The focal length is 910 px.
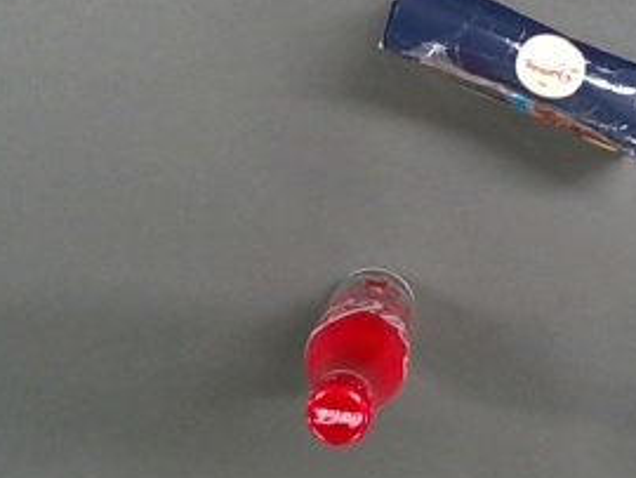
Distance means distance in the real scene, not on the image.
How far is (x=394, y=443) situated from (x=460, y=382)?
5.8 centimetres

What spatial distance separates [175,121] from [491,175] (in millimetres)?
197

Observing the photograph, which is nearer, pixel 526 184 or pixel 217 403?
pixel 526 184

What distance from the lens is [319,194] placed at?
1.849 feet

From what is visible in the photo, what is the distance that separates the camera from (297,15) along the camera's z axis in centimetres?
54.8

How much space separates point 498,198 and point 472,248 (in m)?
0.035

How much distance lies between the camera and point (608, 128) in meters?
0.414

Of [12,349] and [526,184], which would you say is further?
[12,349]

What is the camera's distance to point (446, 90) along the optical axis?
54.3 cm

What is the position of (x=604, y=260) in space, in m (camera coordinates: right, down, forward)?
(0.177, 0.013, 0.546)

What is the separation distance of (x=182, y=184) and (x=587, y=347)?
0.272 meters

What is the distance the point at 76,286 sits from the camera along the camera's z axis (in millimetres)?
595

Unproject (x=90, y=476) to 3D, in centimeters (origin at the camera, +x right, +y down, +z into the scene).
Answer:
(-14.6, 15.5, 61.4)

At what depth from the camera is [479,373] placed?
0.568 m

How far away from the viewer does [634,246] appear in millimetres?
542

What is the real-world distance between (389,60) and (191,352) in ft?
0.730

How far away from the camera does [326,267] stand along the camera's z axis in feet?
1.872

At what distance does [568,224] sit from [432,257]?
0.284 ft

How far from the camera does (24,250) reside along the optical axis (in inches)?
23.45

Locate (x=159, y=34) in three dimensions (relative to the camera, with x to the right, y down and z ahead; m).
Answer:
(-0.095, -0.125, 0.562)

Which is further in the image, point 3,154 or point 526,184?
point 3,154
